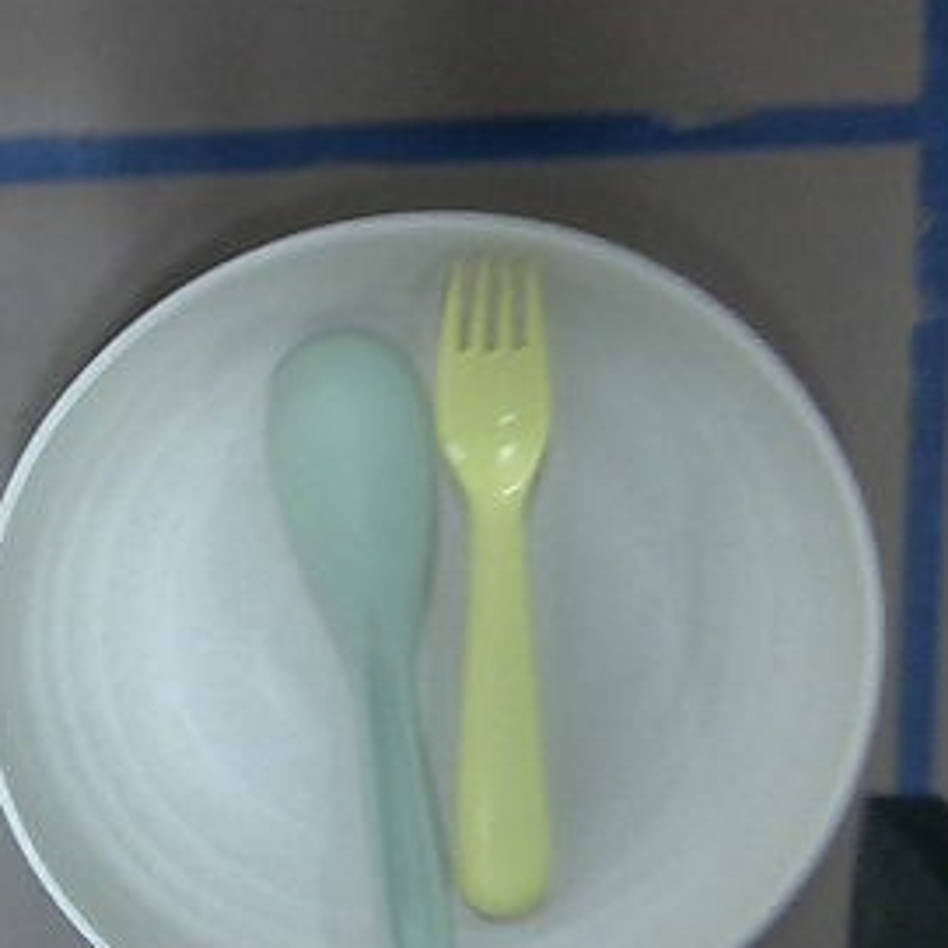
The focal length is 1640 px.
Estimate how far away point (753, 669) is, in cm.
39.6
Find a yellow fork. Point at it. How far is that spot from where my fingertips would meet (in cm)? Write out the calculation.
Where the fingertips would meet: pixel (359, 850), depth ≈ 15.9 cm
Yellow fork: pixel (487, 334), depth ≈ 36.7 cm
Forward = object depth - fingertip depth = 36.7 - 15.9 = 20.8 cm
Right of the fingertips ≈ 4.4 cm
Down from the fingertips ≈ -6.5 cm
Distance = √(forward² + right² + down²) = √(20.8² + 4.4² + (-6.5)²) = 22.2 cm
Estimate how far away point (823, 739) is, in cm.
40.0
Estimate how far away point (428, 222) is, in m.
0.355
